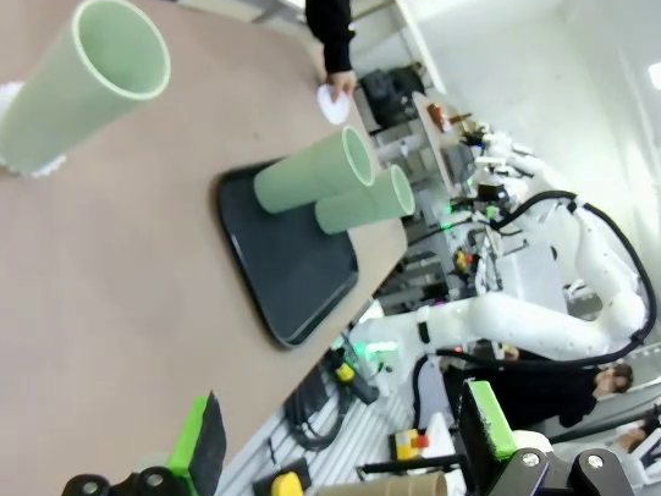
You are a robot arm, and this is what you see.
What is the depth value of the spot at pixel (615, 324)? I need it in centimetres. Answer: 84.8
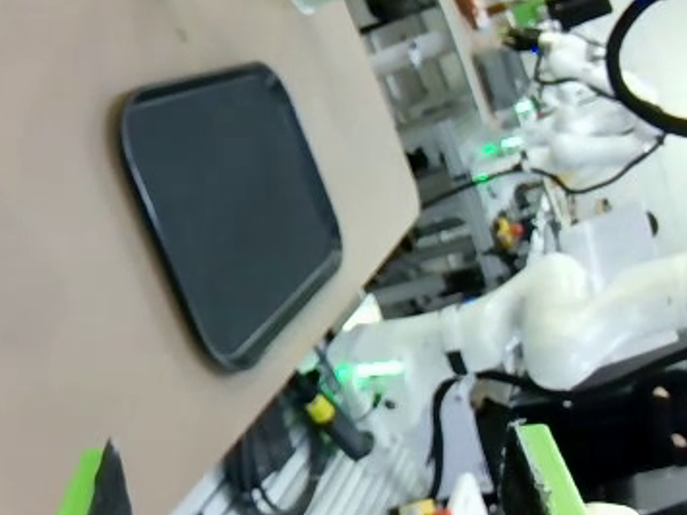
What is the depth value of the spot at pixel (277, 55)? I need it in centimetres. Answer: 86.2
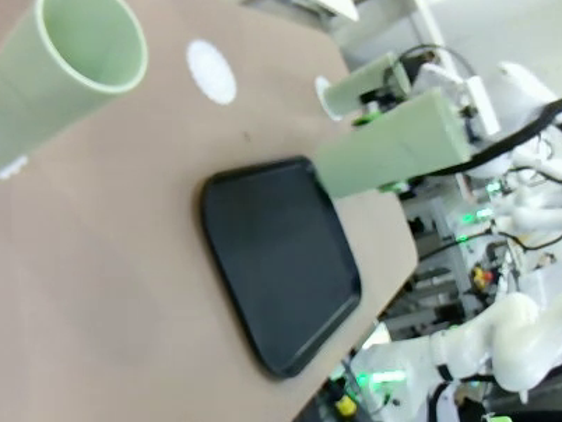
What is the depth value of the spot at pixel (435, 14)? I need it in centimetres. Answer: 377.3
